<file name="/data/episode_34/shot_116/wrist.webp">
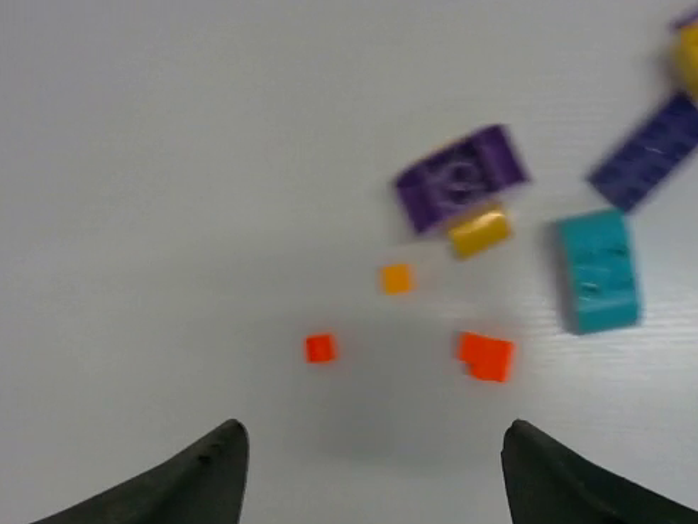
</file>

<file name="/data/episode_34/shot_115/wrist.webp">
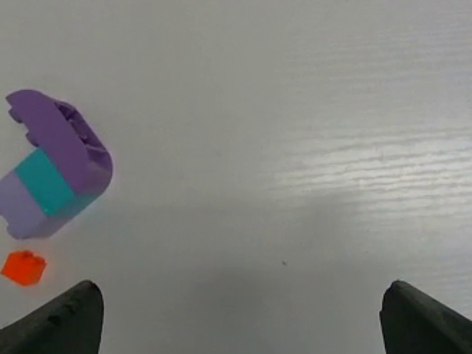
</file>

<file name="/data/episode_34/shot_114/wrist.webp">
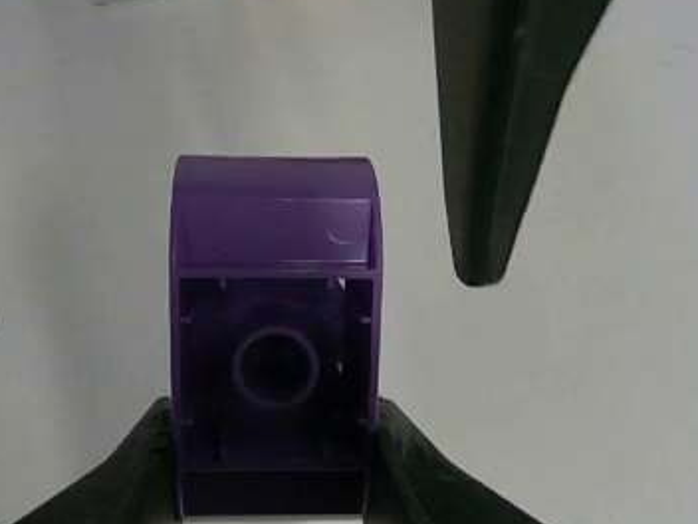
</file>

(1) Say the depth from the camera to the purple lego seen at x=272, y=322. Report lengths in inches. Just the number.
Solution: 4.9
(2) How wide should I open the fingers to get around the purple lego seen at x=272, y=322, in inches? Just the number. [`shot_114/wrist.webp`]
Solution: 1.3
